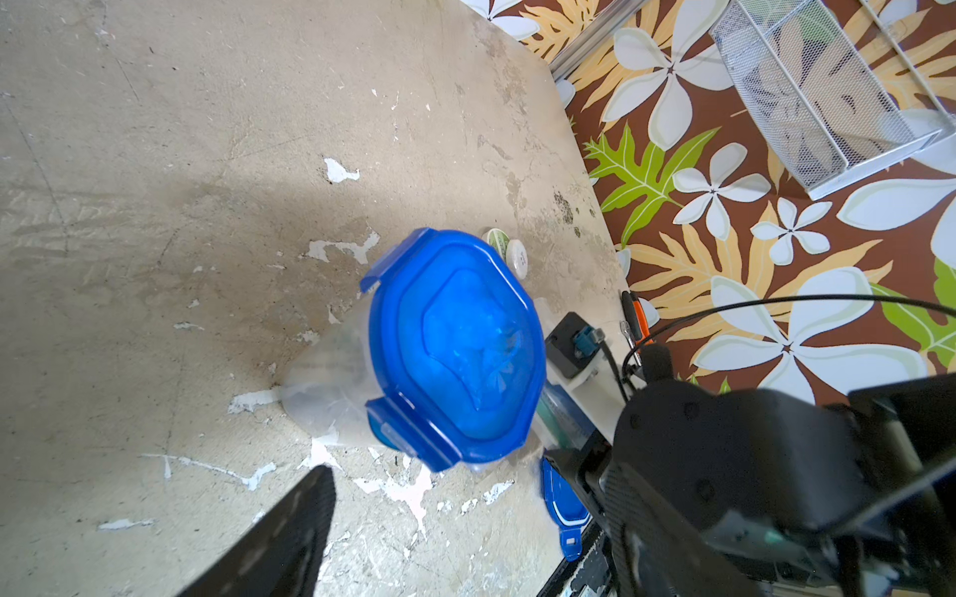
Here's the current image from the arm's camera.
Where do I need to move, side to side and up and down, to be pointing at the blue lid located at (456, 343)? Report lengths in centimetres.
0.7 cm left, then 1.8 cm up
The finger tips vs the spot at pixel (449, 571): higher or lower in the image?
higher
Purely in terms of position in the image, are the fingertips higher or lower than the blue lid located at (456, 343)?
lower
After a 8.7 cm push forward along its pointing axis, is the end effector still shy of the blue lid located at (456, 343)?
no
